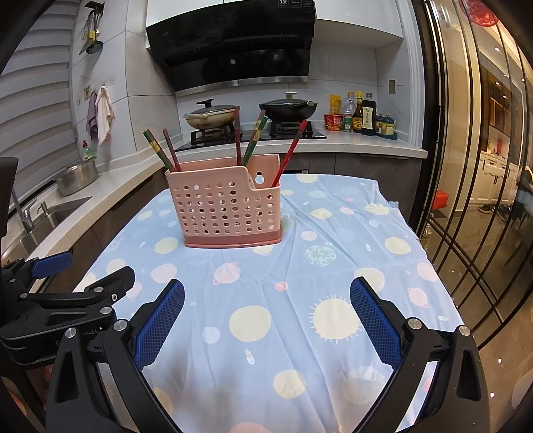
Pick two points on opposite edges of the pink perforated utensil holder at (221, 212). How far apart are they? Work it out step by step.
Physical size ≈ 15.8 cm
Edge pixels: (221, 158), (228, 247)
Size in the image = √((228 - 221)² + (247 - 158)²) = 89 px
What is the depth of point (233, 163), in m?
0.345
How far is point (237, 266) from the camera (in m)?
0.318
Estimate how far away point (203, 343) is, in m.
0.208
